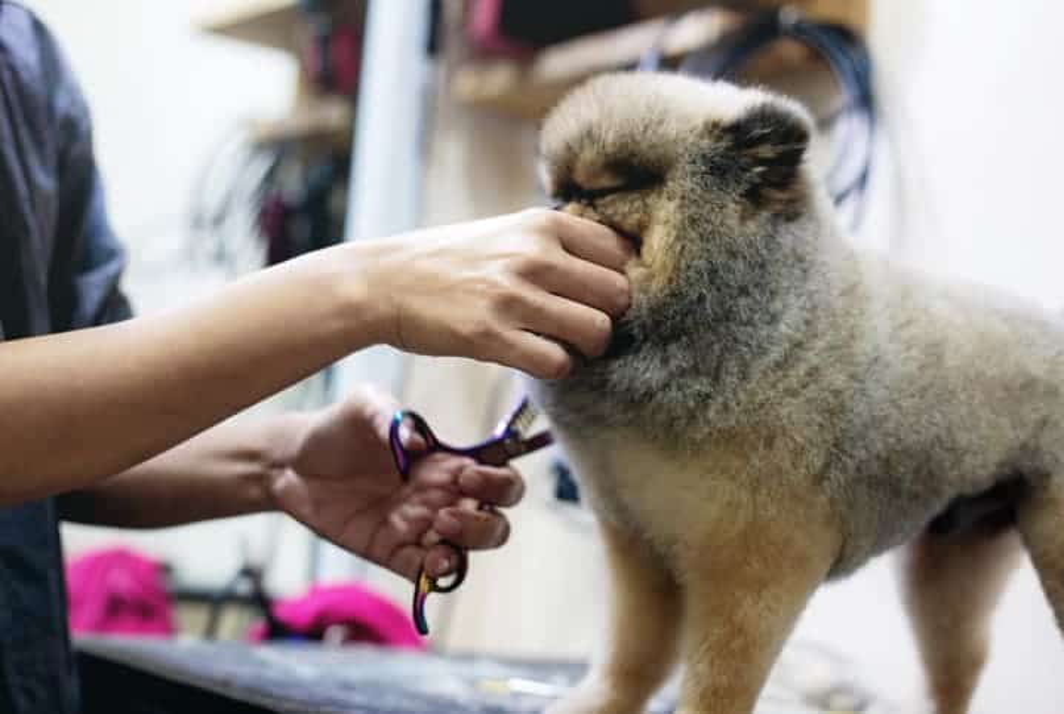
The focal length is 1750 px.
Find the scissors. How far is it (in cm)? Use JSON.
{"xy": [480, 454], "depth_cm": 83.1}
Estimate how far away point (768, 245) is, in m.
0.724
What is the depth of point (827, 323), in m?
0.722
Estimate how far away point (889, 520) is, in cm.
72.5
